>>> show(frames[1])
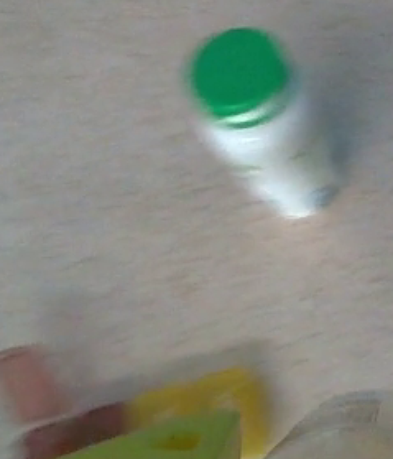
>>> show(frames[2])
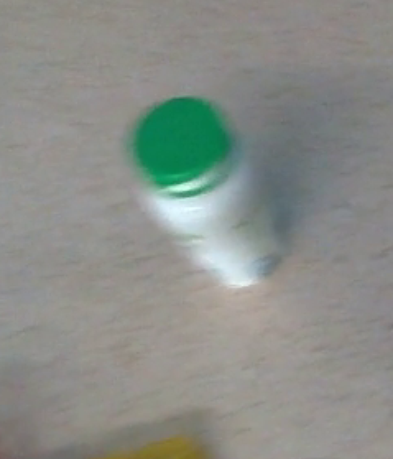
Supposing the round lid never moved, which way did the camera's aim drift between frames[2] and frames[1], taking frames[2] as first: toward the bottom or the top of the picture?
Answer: the bottom
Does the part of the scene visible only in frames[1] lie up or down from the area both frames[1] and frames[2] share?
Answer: down
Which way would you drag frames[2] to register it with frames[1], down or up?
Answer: up
